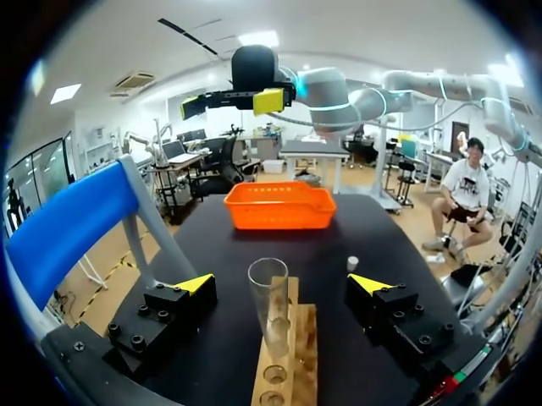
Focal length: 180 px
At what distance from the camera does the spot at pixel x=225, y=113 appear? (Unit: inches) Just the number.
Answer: 180.5
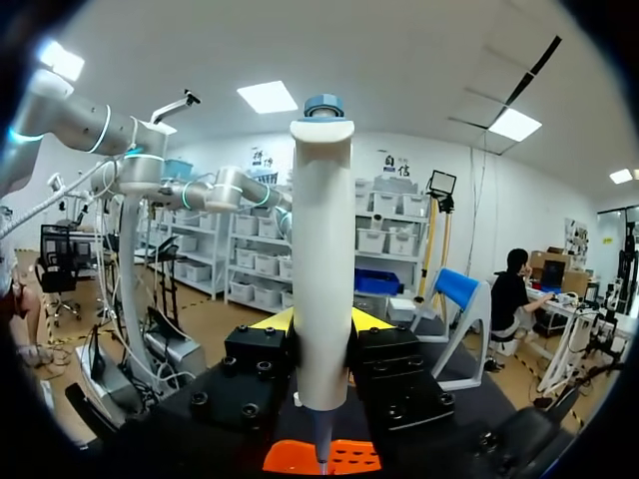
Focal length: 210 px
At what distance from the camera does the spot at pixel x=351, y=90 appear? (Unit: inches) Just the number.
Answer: 73.6
